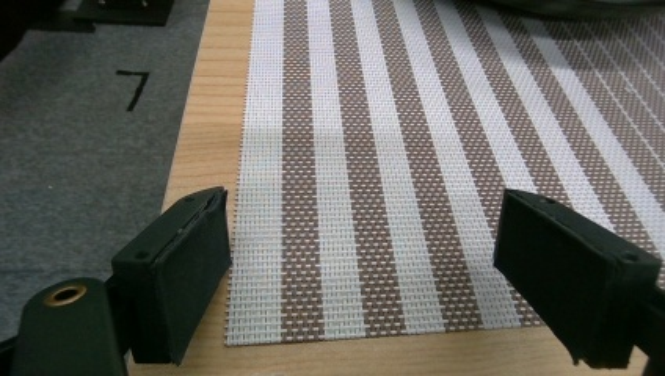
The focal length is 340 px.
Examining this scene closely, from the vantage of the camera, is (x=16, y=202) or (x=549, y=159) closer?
(x=549, y=159)

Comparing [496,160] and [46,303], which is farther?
[496,160]

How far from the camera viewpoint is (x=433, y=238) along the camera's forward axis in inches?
4.33

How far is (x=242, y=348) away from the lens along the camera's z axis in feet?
0.296

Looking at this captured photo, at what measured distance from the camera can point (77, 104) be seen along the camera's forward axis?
0.982m

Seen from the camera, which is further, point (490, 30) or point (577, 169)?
point (490, 30)

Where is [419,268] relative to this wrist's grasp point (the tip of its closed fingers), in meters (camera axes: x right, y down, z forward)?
(0.017, 0.017, -0.009)

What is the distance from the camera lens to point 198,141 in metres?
0.124

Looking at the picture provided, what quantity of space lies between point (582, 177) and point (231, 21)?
16.5 centimetres

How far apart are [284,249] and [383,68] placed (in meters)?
0.094

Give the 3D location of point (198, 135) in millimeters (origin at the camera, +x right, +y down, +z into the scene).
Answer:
(-50, -20, 125)

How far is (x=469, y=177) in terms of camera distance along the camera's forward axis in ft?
0.405

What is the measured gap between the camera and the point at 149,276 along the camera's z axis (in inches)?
2.37

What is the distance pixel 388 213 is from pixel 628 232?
0.273 ft

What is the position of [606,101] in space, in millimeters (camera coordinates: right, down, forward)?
(122, -39, 151)

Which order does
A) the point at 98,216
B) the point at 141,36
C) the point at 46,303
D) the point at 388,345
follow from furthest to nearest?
the point at 141,36, the point at 98,216, the point at 388,345, the point at 46,303

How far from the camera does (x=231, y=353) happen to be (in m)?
0.089

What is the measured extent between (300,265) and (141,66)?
1.219m

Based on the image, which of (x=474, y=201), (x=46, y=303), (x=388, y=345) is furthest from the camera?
(x=474, y=201)

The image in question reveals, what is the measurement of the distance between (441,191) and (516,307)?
0.140ft

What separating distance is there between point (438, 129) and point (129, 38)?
133.7 cm

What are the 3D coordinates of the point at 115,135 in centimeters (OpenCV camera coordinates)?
(-60.1, -14.6, 93.5)

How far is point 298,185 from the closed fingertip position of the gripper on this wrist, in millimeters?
23

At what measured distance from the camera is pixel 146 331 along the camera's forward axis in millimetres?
63

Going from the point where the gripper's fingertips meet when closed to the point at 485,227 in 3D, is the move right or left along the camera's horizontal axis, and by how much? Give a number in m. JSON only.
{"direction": "right", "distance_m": 0.041}

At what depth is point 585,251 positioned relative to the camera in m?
0.064

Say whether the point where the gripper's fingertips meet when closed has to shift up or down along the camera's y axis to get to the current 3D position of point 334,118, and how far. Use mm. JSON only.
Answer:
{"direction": "up", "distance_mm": 35}
